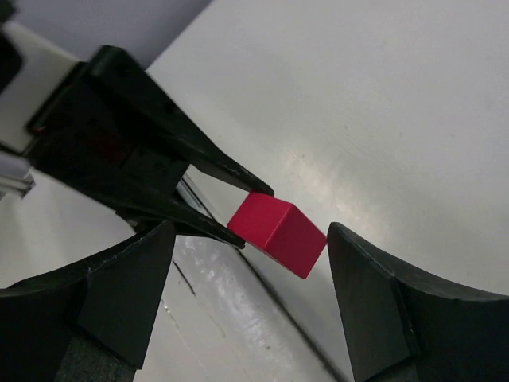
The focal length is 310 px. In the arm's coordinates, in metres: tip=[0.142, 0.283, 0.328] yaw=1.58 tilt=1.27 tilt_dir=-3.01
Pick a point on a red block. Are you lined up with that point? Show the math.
Red block: at (267, 222)
Spot straight below the gripper: (265, 238)
Error right in the picture ≈ -0.001 m
Error up in the picture ≈ 0.010 m
Picture right, in the arm's axes = (cos(yaw), sin(yaw)) = (cos(1.58), sin(1.58)) = (-0.009, 1.000)
Picture up, in the arm's axes = (-sin(yaw), cos(yaw)) = (-1.000, -0.009)
Move = error right × picture right + error up × picture up = -0.001 × (-0.009, 1.000) + 0.010 × (-1.000, -0.009) = (-0.010, -0.001) m
Goal = tip + move = (0.142, 0.283) + (-0.010, -0.001) = (0.132, 0.282) m
Distance to move = √((-0.010)² + (-0.001)²) = 0.010 m
Lined up (within 0.02 m)? 0.010 < 0.02, so yes
